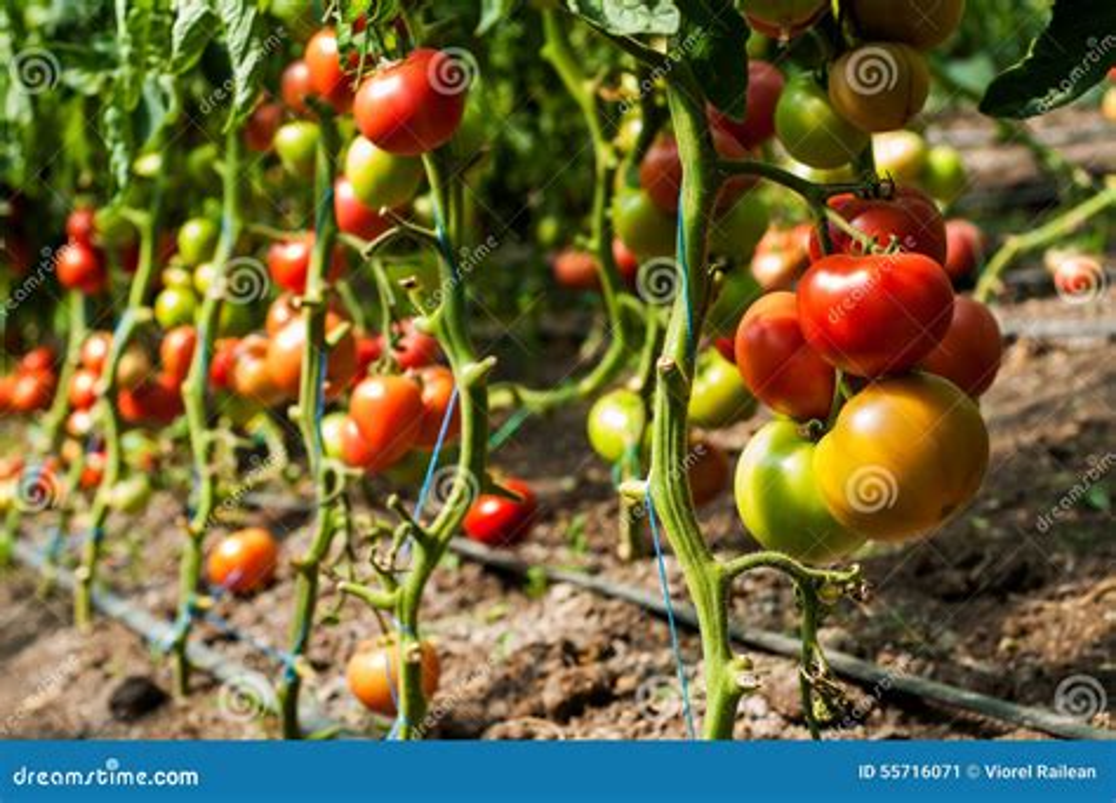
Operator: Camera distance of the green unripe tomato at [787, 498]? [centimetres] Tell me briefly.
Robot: It's 94.5 cm away.
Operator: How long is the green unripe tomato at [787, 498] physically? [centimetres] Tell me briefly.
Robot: I'd guess 6.7 cm.
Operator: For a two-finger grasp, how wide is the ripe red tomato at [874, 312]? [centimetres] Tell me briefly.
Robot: roughly 6.8 cm
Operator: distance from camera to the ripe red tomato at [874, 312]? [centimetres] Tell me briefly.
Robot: It's about 87.6 cm away.
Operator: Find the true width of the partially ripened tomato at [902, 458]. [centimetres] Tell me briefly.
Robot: Roughly 7.9 cm.
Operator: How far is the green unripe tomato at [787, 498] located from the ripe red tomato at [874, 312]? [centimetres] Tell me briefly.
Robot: ~11.2 cm
